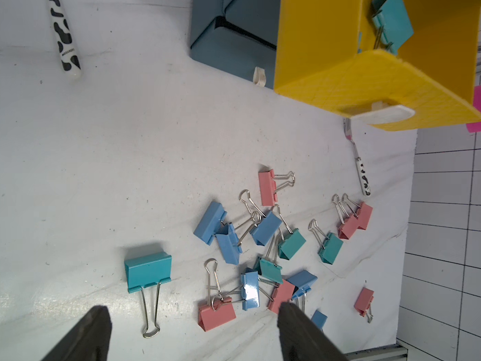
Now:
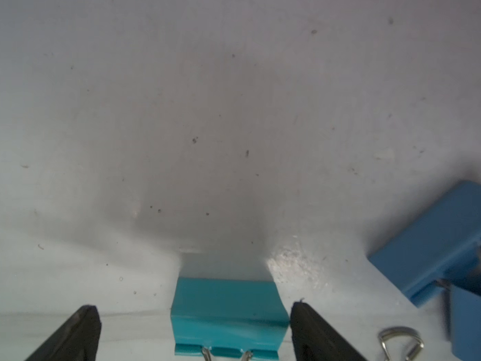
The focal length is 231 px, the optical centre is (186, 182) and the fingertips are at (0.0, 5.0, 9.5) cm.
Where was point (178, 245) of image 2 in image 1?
[122, 245]
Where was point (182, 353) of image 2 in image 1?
[132, 291]
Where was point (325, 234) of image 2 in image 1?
[178, 227]
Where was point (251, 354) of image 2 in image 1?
[160, 282]
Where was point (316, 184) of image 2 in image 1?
[171, 209]
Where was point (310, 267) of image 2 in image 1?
[175, 242]
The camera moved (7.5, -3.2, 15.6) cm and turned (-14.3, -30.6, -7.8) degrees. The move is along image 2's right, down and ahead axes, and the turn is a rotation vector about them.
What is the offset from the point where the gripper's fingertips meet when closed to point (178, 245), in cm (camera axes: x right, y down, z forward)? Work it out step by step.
In image 1: (122, 245)
Lens distortion: small
With the camera's turn undone = (122, 245) rotated by (14.3, 30.6, 7.8) degrees = (245, 184)
Shift in x = 245 - 178 = 67 px
Pixels from centre = 245 - 186 = 59 px
Depth = (focal length · move right - pixels from centre · move ahead) / shift = (231 · 7.5 - 59 · 15.6) / 67 = (1732.5 - 920.4) / 67 = 812.1 / 67 = 12.1 cm
Right of the camera ≈ -0.4 cm
Down from the camera ≈ 3.1 cm
From the fingertips = (right, down, depth) - fingertips = (-0.4, 3.1, 12.1) - (0.0, 5.0, 9.5) = (-0.4, -1.9, 2.6) cm
Between the fingers? no
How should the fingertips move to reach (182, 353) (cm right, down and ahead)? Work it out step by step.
In image 1: (132, 291)
Lens distortion: small
With the camera's turn undone = (132, 291) rotated by (14.3, 30.6, 7.8) degrees = (248, 227)
Shift in y = 227 - 353 = -126 px
Pixels from centre = 227 - 182 = 45 px
Depth = (focal length · move down - pixels from centre · move ahead) / shift = (231 · (-3.2) - 45 · 15.6) / (-126) = (-739.2 - 702) / (-126) = -1441.2 / (-126) = 11.4 cm
Right of the camera ≈ -0.2 cm
Down from the camera ≈ 7.9 cm
From the fingertips = (right, down, depth) - fingertips = (-0.2, 7.9, 11.4) - (0.0, 5.0, 9.5) = (-0.2, 2.9, 1.9) cm
Between the fingers? no
